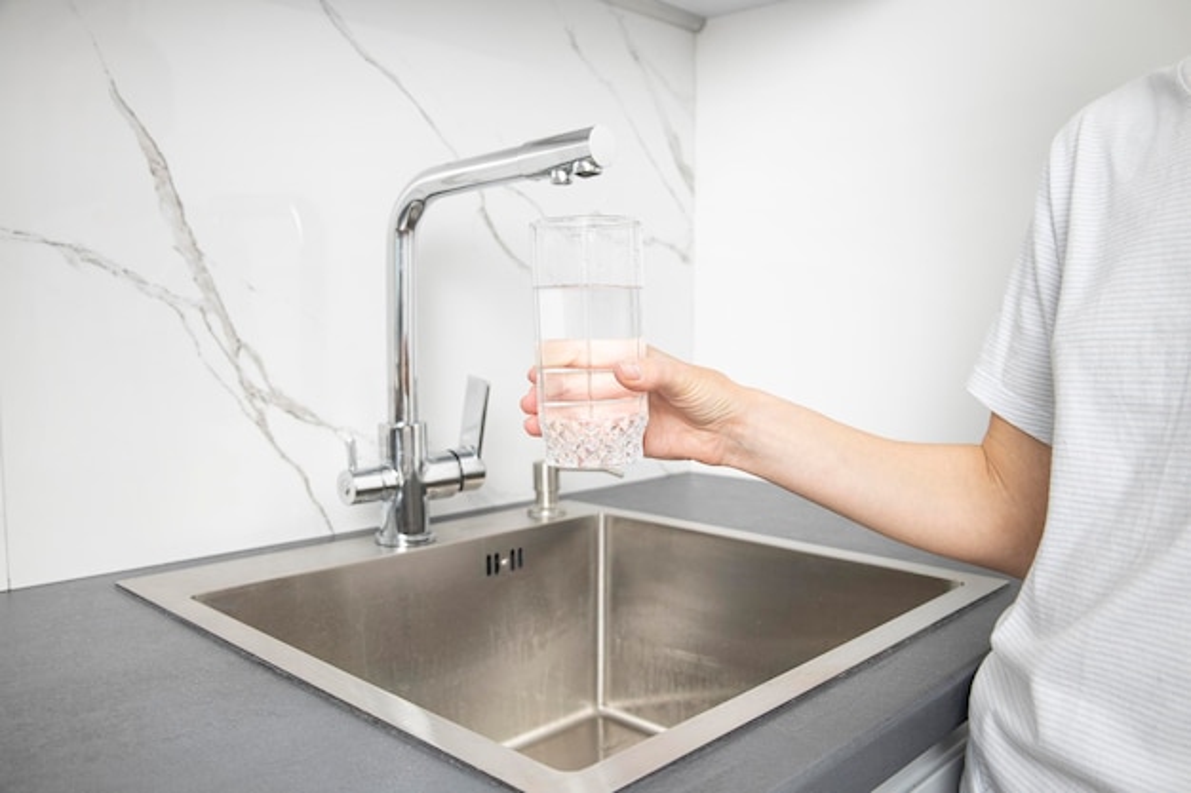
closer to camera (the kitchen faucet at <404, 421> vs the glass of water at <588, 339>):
The glass of water.
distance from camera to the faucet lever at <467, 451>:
1002 mm.
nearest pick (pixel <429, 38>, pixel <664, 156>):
Pixel <429, 38>.
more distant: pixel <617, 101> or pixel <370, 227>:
Pixel <617, 101>.
